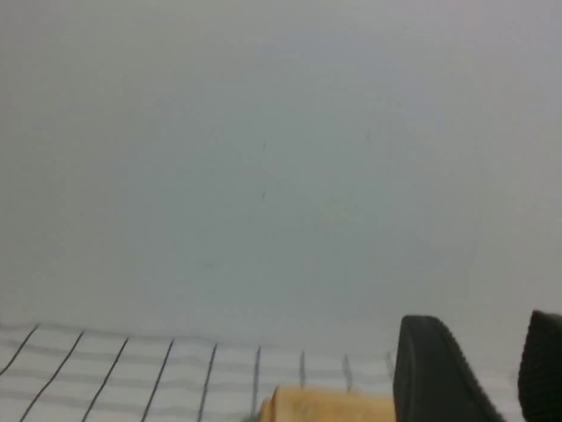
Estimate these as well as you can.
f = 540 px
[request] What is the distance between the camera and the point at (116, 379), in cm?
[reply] 50.3cm.
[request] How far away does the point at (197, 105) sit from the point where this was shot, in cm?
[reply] 53.6cm.
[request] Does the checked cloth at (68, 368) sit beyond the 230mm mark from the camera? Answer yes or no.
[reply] Yes.
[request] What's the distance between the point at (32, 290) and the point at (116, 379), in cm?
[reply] 15.3cm.
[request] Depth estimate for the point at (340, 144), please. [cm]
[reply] 55.7cm.
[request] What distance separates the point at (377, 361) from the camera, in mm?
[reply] 587mm.
